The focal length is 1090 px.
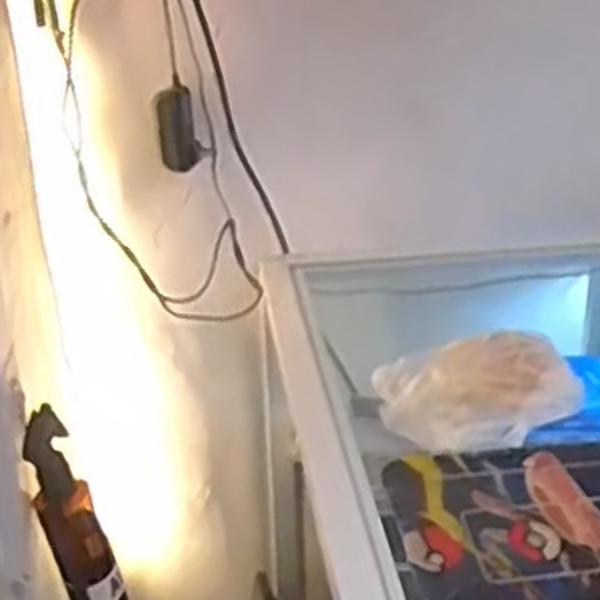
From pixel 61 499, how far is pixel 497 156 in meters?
0.63

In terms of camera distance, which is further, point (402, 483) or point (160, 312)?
point (160, 312)

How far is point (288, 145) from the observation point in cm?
104.3

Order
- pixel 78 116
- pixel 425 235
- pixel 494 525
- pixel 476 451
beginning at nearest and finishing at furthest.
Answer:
pixel 494 525 → pixel 476 451 → pixel 78 116 → pixel 425 235

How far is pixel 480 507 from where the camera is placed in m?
0.69

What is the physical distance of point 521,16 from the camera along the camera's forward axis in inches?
43.37

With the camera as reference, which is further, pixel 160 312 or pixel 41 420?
pixel 160 312

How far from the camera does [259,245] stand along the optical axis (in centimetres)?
105.0

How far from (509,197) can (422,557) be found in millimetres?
592

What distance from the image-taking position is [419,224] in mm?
1119

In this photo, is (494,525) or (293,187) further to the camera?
(293,187)

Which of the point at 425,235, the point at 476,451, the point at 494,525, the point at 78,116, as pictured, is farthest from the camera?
the point at 425,235

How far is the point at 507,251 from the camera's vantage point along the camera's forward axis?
1.16 metres

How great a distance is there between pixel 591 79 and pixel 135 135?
48.2 centimetres

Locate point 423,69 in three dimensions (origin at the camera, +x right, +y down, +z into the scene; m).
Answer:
(0.122, -0.225, 1.083)

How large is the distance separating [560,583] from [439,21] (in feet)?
2.08

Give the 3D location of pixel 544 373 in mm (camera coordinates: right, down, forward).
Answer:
(180, 54, 791)

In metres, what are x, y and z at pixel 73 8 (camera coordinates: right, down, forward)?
(-0.195, -0.250, 0.967)

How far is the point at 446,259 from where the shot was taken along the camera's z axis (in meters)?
1.14

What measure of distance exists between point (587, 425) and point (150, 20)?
0.55 meters

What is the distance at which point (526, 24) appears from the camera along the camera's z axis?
1109mm

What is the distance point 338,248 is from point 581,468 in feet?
1.40

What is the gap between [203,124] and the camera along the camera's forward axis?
1008mm
